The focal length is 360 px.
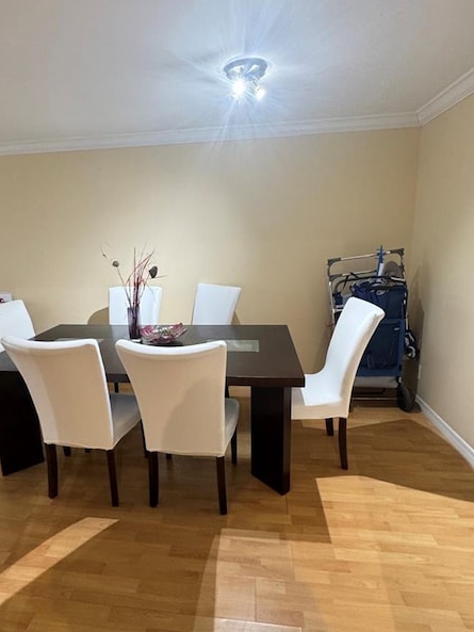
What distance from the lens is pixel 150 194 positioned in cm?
321

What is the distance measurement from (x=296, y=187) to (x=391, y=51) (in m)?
1.26

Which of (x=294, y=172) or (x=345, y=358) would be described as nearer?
(x=345, y=358)

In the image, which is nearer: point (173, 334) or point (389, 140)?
point (173, 334)

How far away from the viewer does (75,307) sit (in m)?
3.48

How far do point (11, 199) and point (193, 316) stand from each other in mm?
2184

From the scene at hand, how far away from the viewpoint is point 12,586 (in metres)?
1.41

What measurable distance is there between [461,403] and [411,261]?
1.25 m

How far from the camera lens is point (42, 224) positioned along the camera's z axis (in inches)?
131

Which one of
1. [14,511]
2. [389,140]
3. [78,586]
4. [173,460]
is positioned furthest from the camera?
[389,140]

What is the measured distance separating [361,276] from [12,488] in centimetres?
289

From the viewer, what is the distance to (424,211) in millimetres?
2980

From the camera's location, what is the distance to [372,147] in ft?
10.1

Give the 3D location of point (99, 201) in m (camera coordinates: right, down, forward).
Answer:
(-1.32, -1.08, 3.25)

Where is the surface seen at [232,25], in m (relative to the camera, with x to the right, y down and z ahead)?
(-0.03, -1.29, 1.58)

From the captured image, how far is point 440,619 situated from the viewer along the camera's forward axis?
1.42 meters

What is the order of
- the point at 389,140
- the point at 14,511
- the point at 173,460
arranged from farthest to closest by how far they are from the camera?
the point at 389,140
the point at 173,460
the point at 14,511

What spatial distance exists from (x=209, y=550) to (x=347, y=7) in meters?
2.44

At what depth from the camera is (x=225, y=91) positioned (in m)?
2.31

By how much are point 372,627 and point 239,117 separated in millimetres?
3157

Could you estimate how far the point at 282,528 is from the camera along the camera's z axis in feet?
5.87

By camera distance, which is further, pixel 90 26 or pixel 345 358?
pixel 345 358

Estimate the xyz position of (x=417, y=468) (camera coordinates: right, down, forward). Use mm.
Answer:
(1068, 920, 2292)
